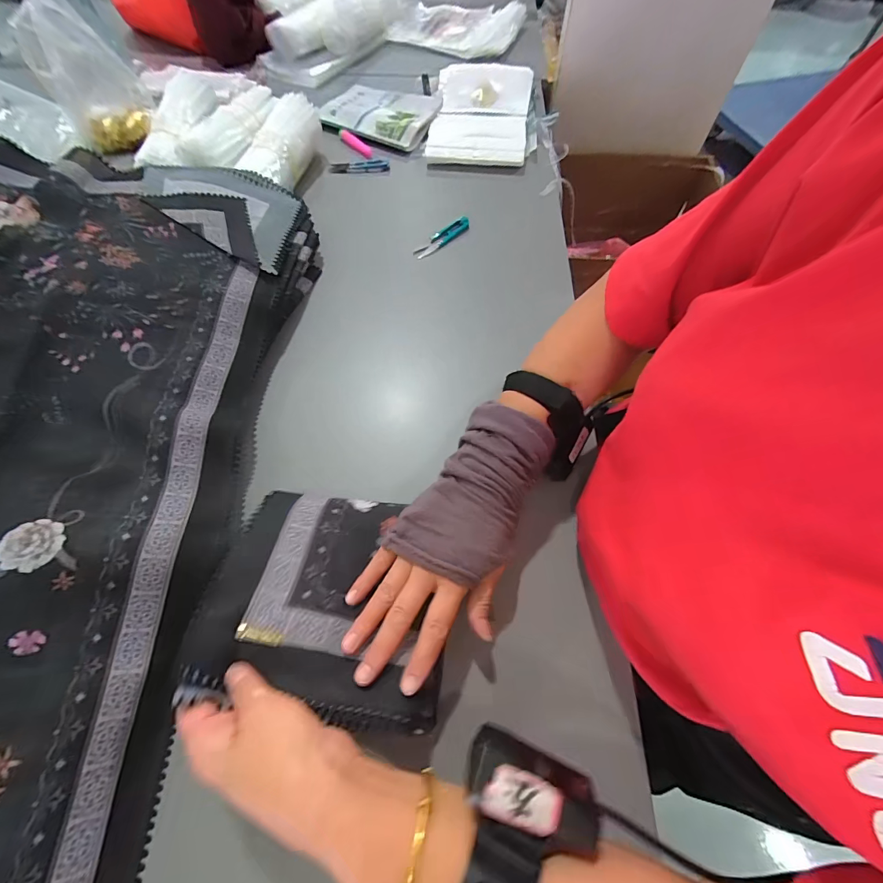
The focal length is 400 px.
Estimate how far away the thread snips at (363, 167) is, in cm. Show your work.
Endpoints: (328, 169), (389, 165)
True size ≈ 10.6 cm
Apparent size = √((389 − 328)² + (169 − 165)²) = 61 px
Distance = focal length × true size / apparent size = 400 × 10.6 / 61 = 69.5 cm
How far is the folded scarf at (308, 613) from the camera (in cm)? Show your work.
Endpoints: (179, 659), (440, 659)
True size ≈ 21.8 cm
Apparent size = 440 − 179 = 261 px
Distance = focal length × true size / apparent size = 400 × 21.8 / 261 = 33.4 cm
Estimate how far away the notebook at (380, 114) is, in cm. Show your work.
Endpoints: (319, 110), (432, 121)
True size ≈ 21.0 cm
Apparent size = √((432 − 319)² + (121 − 110)²) = 114 px
Distance = focal length × true size / apparent size = 400 × 21.0 / 114 = 73.7 cm
